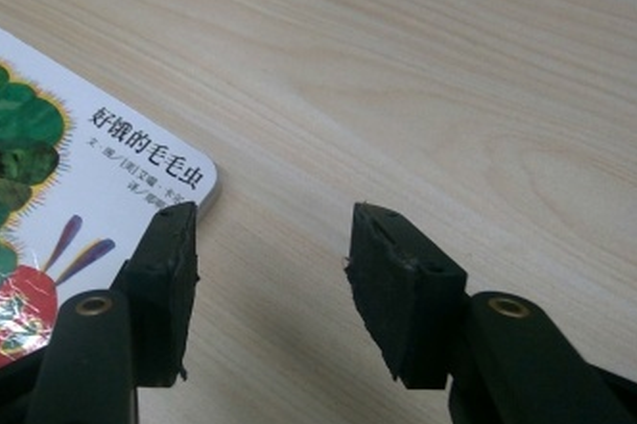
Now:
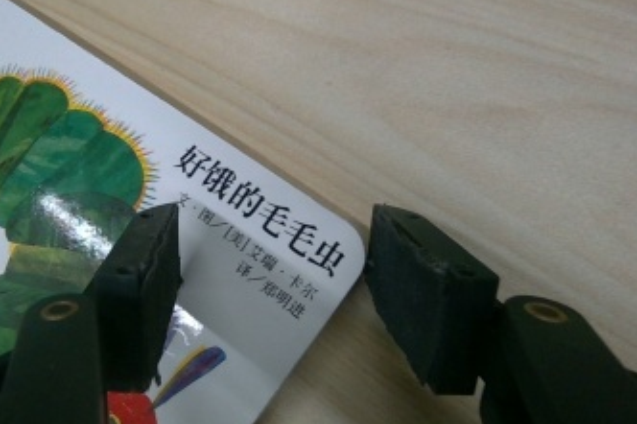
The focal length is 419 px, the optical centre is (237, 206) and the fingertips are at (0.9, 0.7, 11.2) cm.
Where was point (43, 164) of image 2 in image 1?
out of view
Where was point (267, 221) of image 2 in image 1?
[152, 155]
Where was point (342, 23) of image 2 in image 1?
[274, 37]
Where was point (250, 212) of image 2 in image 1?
[140, 149]
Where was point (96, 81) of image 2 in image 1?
[34, 64]
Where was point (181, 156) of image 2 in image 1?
[93, 114]
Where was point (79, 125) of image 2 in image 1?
[16, 92]
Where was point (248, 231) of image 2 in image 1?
[138, 161]
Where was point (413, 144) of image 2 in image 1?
[318, 111]
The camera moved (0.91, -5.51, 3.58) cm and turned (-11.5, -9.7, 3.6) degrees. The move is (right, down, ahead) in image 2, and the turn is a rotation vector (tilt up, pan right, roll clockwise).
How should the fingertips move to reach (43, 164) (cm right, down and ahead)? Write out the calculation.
Match in image 1: out of view, so can't triangulate
Depth by eye ≈ 14.6 cm
Right of the camera = (x − centre x) × depth ÷ focal length = (43 − 237) × 14.6 ÷ 419 = -6.8 cm
Down from the camera = (y − centre y) × depth ÷ focal length = (164 − 206) × 14.6 ÷ 419 = -1.5 cm
From the fingertips = (right, down, depth) − fingertips = (-6.8, -1.5, 14.6) − (0.9, 0.7, 11.2) = (-7.7, -2.2, 3.4) cm
If I closed now, would that point be between the fingertips? no
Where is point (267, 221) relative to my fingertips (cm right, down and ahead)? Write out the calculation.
Match in image 1: (152, 155)
Lens distortion: small
Corrected for the turn = (152, 155) rotated by (11.5, 9.7, -3.6) degrees = (216, 72)
Disparity in y = 72 − 221 = -149 px
Pixels from centre = 72 − 206 = -134 px
Depth = (focal length × move down − pixels from centre × move ahead) ÷ disparity = (419 × (-5.51) − (-134) × 3.58) ÷ (-149) = (-2308.69 − (-479.72)) ÷ (-149) = -1828.97 ÷ (-149) = 12.3 cm
Right of the camera = (x − centre x) × depth ÷ focal length = (267 − 237) × 12.3 ÷ 419 = 0.9 cm
Down from the camera = (y − centre y) × depth ÷ focal length = (221 − 206) × 12.3 ÷ 419 = 0.4 cm
From the fingertips = (right, down, depth) − fingertips = (0.9, 0.4, 12.3) − (0.9, 0.7, 11.2) = (0.0, -0.3, 1.1) cm
If I closed now, would that point be between the fingertips? maybe
